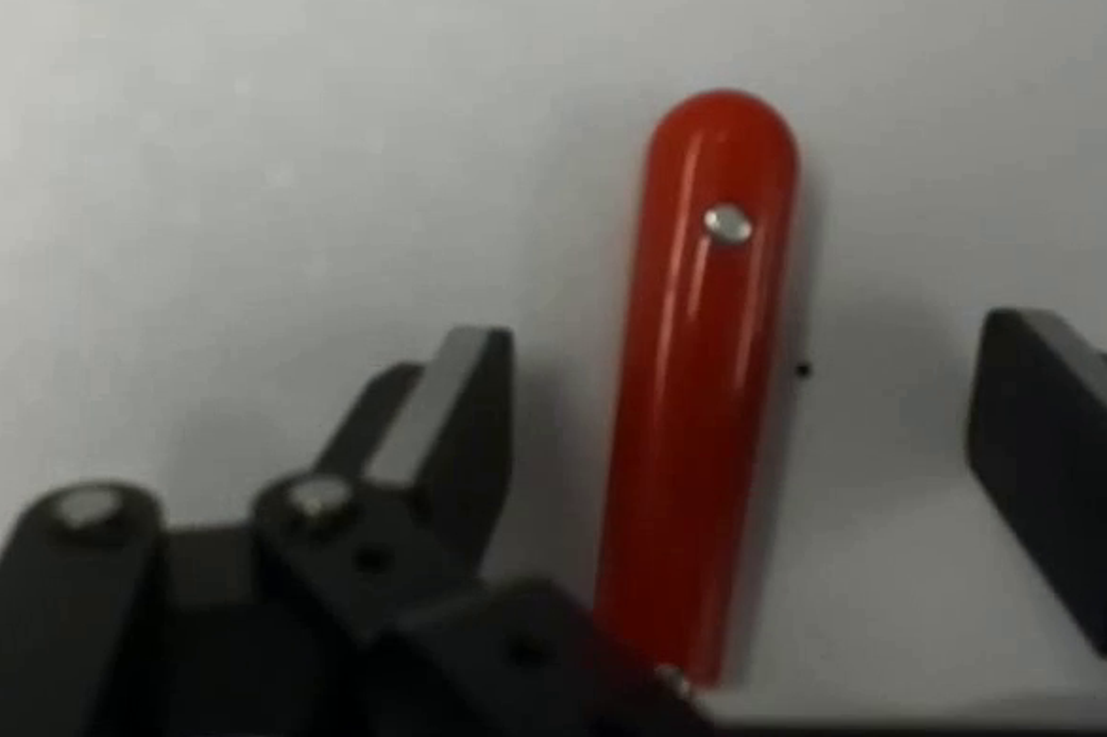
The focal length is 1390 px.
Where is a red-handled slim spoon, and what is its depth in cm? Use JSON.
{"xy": [701, 365], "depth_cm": 15.4}
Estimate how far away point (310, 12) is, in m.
0.170
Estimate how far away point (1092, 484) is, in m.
0.137
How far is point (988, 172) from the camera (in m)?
0.173
